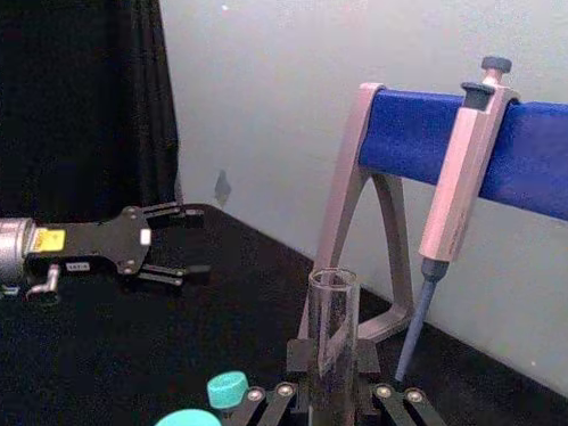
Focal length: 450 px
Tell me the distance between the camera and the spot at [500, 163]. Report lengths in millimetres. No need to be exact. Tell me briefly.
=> Estimated at 287 millimeters.
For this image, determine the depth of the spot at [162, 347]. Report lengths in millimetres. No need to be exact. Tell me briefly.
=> 489 millimeters or so.
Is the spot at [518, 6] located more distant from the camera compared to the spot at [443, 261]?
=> yep
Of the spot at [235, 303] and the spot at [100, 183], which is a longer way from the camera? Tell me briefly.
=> The spot at [100, 183] is the farther one.
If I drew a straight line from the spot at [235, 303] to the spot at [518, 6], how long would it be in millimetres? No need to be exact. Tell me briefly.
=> They're about 442 millimeters apart.
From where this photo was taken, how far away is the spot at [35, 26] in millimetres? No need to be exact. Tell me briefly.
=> Close to 850 millimeters.
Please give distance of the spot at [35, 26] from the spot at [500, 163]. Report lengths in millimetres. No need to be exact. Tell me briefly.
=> 880 millimeters or so.
